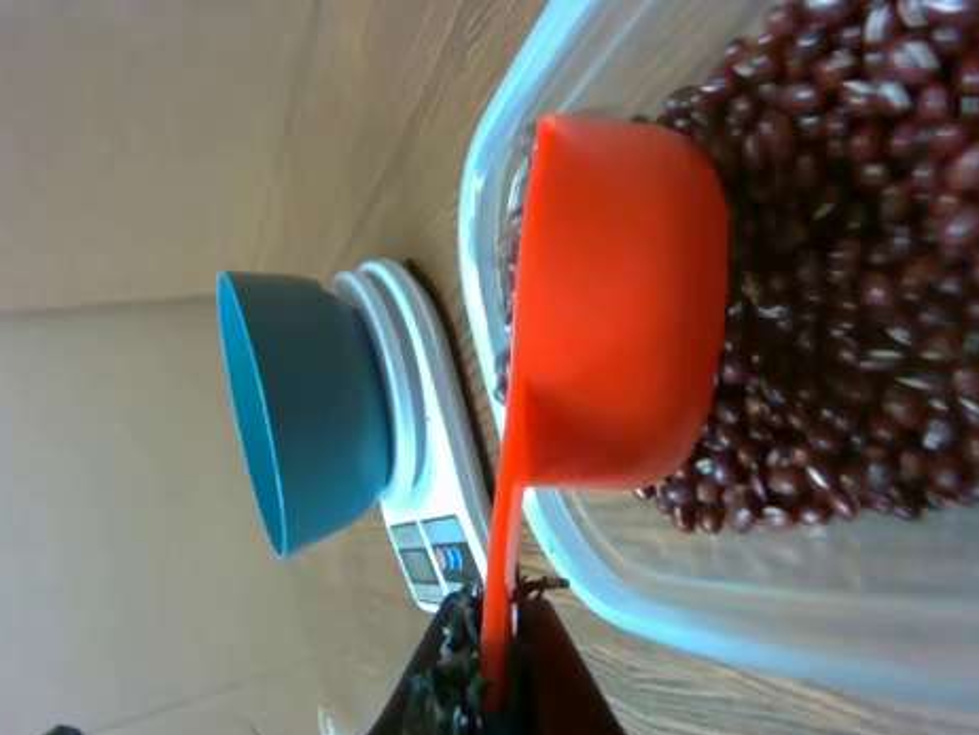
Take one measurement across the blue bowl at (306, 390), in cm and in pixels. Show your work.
Real size ≈ 13.7 cm
Endpoints: (281, 276), (337, 528)
Size in pixels = √((337 - 281)² + (528 - 276)²) = 258 px
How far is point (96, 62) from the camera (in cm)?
50.7
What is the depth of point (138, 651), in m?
1.02
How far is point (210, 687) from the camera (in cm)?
105.4
